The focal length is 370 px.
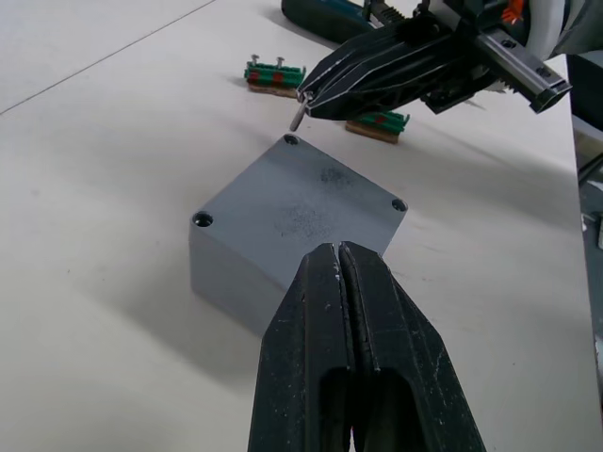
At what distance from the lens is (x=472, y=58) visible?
0.538 feet

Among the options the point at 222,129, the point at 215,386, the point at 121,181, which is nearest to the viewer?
the point at 215,386

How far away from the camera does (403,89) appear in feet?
0.535

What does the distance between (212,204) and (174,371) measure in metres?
0.071

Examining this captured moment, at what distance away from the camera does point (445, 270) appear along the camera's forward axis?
221 millimetres

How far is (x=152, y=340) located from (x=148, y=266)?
0.036 metres

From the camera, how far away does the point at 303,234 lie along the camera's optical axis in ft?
0.484

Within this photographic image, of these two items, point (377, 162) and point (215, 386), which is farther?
point (377, 162)

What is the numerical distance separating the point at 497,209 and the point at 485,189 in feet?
0.065

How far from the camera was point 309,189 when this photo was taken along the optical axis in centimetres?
16.2

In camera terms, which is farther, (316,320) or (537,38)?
(537,38)

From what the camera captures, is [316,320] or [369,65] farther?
[369,65]

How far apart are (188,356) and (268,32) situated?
299mm

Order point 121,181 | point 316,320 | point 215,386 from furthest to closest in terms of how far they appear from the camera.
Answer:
point 121,181 > point 215,386 > point 316,320

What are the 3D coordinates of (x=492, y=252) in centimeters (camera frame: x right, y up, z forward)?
(12.5, -1.8, 24.2)

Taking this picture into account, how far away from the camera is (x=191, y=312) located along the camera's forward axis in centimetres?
16.8

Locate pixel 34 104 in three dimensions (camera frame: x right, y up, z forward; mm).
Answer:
(-163, 73, 223)

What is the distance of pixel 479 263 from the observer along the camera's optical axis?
0.232 metres

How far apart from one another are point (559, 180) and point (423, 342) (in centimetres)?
33.6

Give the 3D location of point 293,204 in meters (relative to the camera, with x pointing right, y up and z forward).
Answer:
(-0.003, 0.008, 0.155)

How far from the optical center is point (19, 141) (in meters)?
0.203

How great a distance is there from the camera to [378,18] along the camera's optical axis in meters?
0.185
